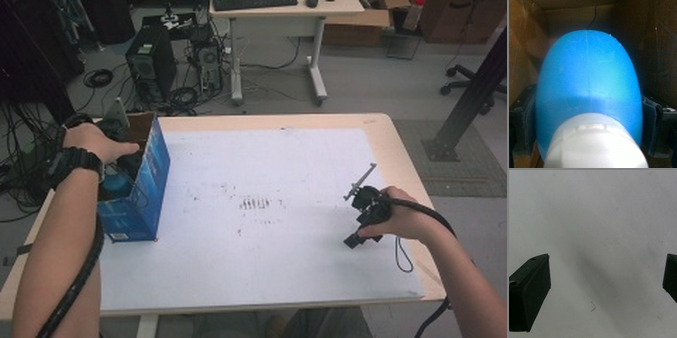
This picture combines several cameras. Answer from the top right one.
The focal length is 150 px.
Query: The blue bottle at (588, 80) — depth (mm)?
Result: 73 millimetres
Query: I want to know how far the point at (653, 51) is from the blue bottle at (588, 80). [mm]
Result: 58 millimetres
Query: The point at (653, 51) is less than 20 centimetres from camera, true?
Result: Yes
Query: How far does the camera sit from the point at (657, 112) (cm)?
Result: 7.6 centimetres
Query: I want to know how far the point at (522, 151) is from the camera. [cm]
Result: 7.1 centimetres
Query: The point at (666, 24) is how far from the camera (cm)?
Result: 9.2 centimetres
